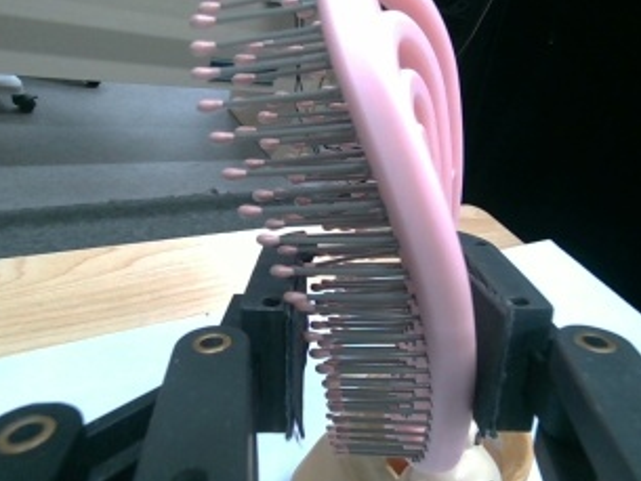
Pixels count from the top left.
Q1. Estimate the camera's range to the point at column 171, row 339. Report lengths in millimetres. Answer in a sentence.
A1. Looking through the camera, the point at column 171, row 339 is about 262 mm away.

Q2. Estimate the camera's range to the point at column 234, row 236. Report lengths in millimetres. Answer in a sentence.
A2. Looking through the camera, the point at column 234, row 236 is about 383 mm away.

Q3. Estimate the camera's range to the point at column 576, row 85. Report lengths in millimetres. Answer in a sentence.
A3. Looking through the camera, the point at column 576, row 85 is about 1103 mm away.

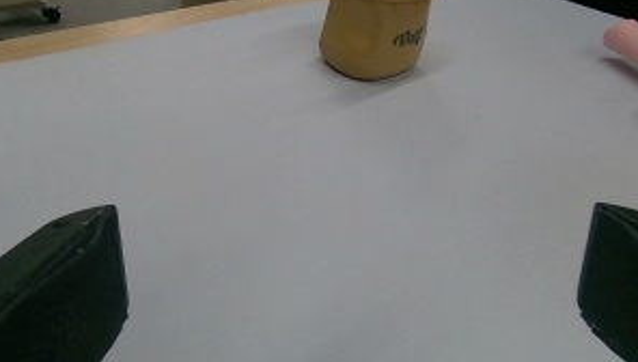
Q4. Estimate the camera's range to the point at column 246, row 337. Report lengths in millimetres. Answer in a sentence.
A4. Looking through the camera, the point at column 246, row 337 is about 179 mm away.

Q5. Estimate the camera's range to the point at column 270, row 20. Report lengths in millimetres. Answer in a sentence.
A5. Looking through the camera, the point at column 270, row 20 is about 451 mm away.

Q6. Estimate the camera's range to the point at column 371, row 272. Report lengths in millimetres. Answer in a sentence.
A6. Looking through the camera, the point at column 371, row 272 is about 212 mm away.

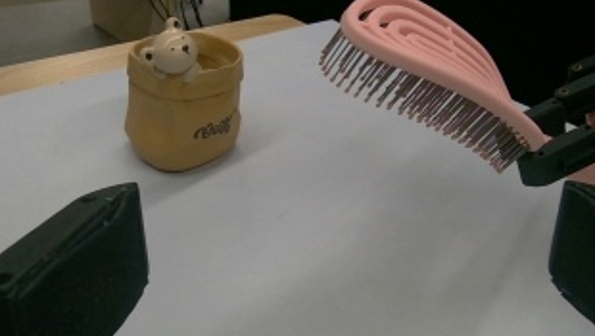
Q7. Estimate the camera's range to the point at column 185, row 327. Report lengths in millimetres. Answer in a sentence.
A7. Looking through the camera, the point at column 185, row 327 is about 213 mm away.

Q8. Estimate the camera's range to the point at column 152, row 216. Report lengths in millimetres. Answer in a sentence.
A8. Looking through the camera, the point at column 152, row 216 is about 271 mm away.

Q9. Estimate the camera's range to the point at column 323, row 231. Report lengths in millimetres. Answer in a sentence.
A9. Looking through the camera, the point at column 323, row 231 is about 283 mm away.

